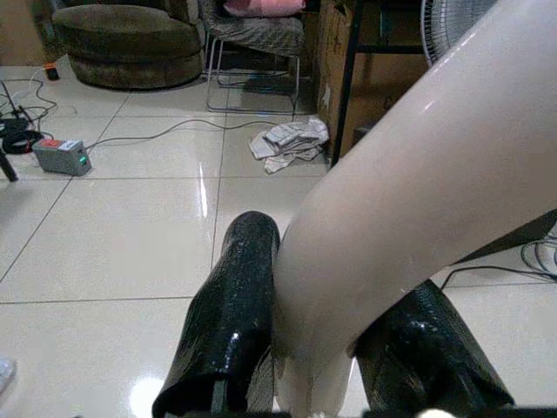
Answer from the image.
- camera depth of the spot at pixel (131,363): 72.7 cm
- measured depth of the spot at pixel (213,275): 6.3 cm
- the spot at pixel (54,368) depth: 71.1 cm
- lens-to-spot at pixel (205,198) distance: 113.9 cm
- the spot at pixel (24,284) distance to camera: 86.6 cm
